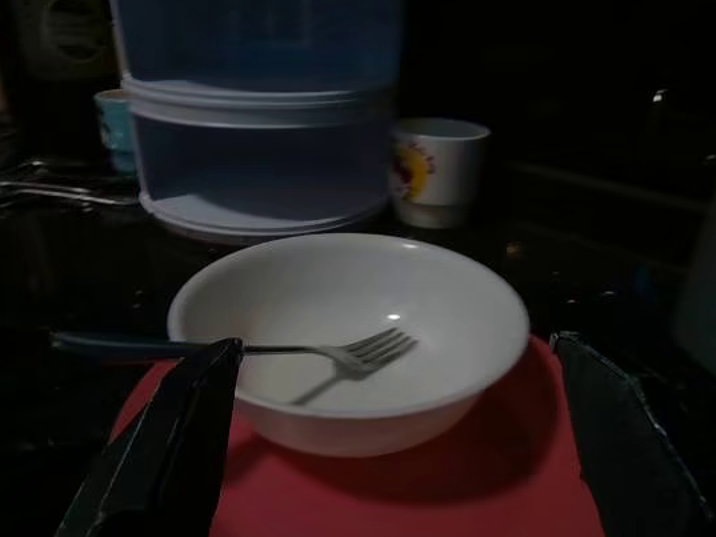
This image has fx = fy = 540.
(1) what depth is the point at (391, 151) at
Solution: Roughly 46.9 centimeters
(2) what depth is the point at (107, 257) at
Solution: Roughly 39.5 centimeters
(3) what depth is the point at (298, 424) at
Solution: Roughly 18.9 centimeters
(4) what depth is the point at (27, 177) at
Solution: Roughly 53.7 centimeters
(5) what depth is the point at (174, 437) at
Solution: Roughly 7.2 centimeters
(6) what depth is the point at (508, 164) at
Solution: Roughly 48.2 centimeters
